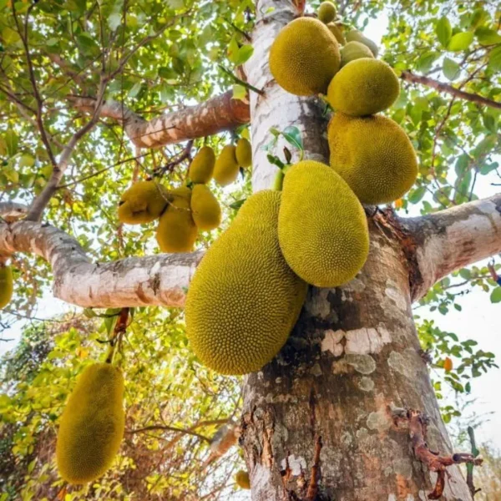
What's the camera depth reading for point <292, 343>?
Approx. 1.52m
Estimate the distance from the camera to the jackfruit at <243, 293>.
Approx. 1.44m
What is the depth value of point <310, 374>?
Approx. 1.45m
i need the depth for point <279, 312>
Approx. 1.44m
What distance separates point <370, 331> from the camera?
Approx. 1.51m
